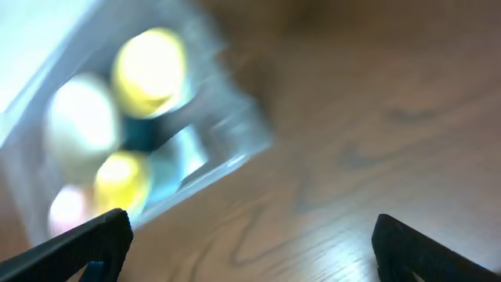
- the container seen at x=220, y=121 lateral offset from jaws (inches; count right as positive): -2
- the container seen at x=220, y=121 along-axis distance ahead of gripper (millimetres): 297
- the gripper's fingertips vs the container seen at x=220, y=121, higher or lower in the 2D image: lower
